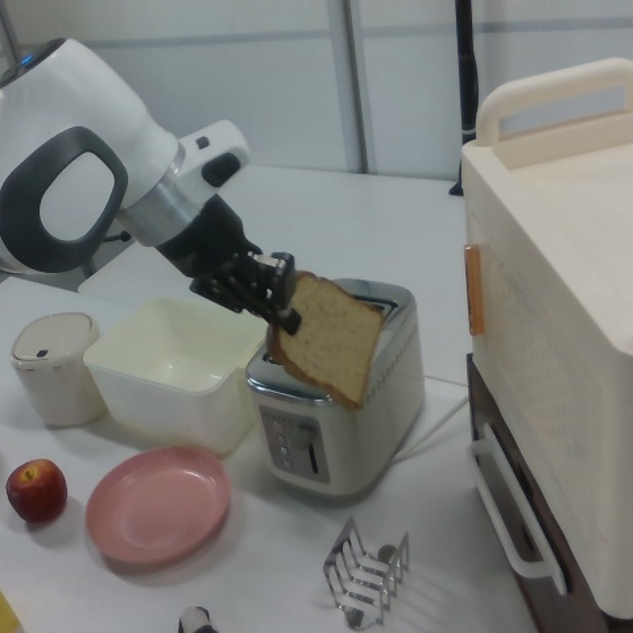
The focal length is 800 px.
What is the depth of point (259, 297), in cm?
75.9
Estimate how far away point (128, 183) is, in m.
0.645
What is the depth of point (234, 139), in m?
0.669
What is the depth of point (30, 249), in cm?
59.3
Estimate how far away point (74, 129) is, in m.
0.606
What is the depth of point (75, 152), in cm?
59.5
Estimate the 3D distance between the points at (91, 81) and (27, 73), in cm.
4.8
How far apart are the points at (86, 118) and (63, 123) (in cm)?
1.9
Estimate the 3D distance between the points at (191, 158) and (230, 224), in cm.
7.4
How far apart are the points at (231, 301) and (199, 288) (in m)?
0.037
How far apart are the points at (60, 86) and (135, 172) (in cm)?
8.9
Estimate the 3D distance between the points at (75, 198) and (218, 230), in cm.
15.3
